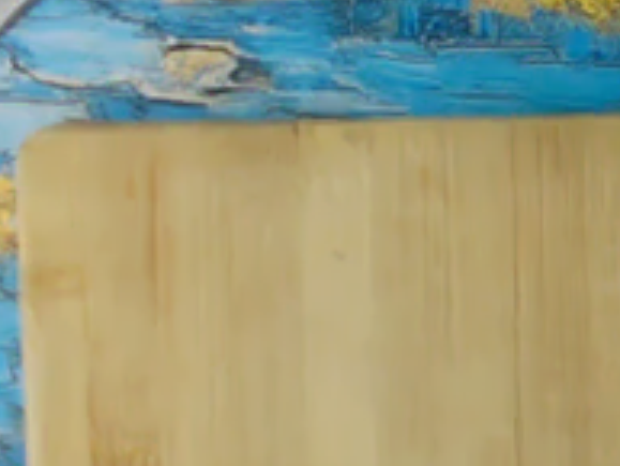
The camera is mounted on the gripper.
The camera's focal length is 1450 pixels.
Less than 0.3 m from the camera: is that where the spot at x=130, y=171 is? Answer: no
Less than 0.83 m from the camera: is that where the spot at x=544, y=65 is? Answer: yes
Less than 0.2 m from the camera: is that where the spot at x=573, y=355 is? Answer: no
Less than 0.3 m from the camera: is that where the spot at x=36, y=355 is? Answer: no
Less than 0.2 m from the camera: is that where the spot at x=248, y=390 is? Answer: no
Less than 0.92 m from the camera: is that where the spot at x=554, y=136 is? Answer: yes
